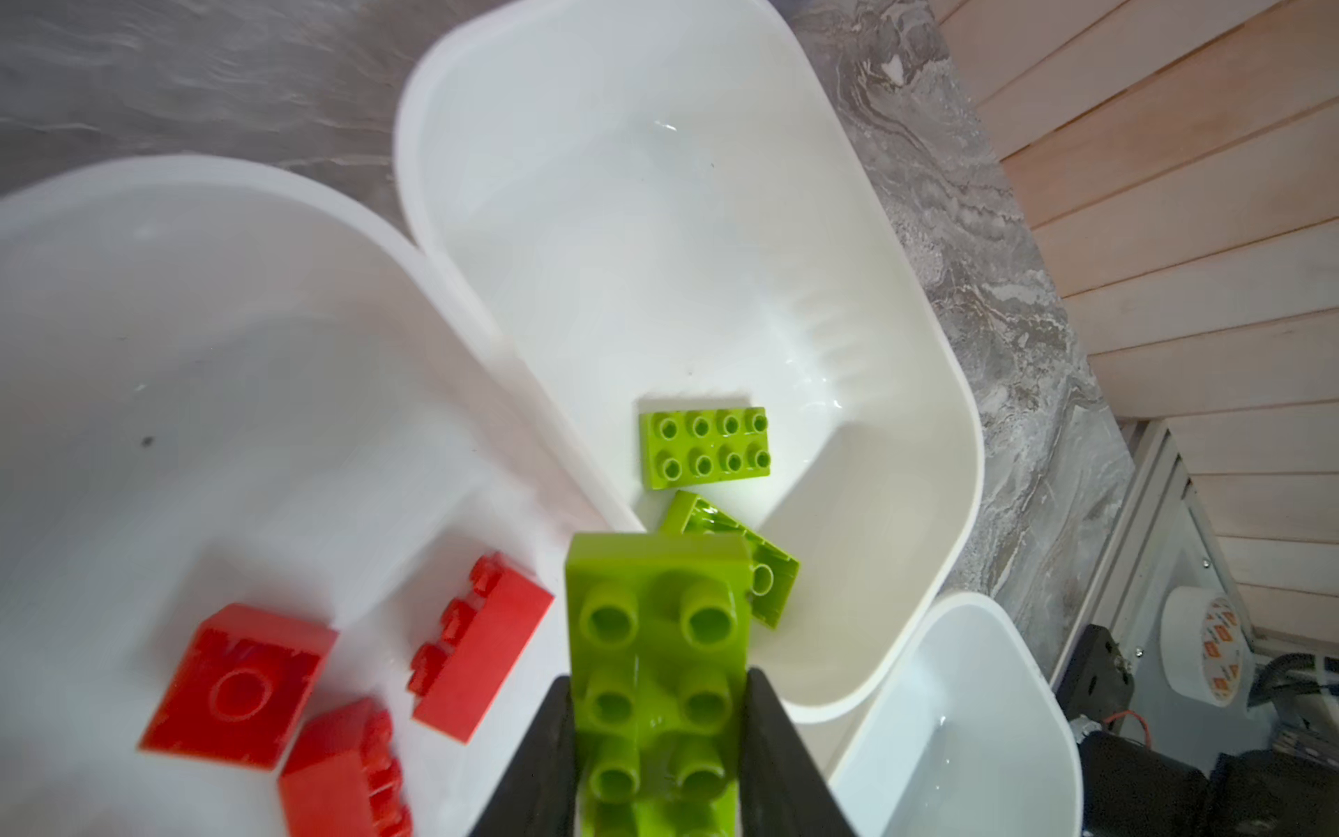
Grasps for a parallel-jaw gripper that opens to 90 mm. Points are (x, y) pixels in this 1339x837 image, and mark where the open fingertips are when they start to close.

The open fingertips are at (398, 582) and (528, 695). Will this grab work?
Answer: Yes

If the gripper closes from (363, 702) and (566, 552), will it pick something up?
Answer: No

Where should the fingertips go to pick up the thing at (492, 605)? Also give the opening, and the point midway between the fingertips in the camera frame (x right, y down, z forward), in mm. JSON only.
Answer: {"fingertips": [[417, 591], [529, 658]], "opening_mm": 47, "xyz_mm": [-65, 65, 169]}

